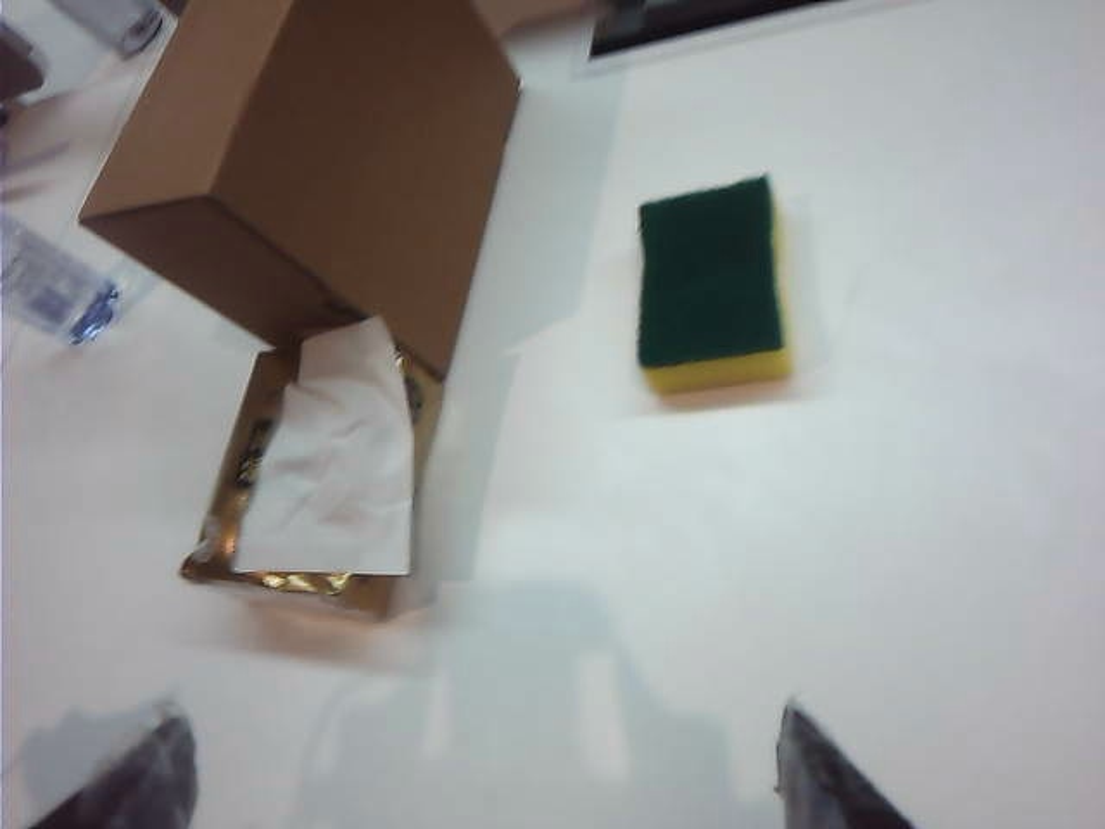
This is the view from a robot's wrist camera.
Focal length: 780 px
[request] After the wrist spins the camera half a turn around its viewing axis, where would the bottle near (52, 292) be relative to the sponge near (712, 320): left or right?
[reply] Right.
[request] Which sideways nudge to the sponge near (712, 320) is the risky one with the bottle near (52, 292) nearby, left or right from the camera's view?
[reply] Left.
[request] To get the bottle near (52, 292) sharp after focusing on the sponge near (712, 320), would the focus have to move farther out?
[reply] Yes.
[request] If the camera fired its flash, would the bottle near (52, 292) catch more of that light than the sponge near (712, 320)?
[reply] No.
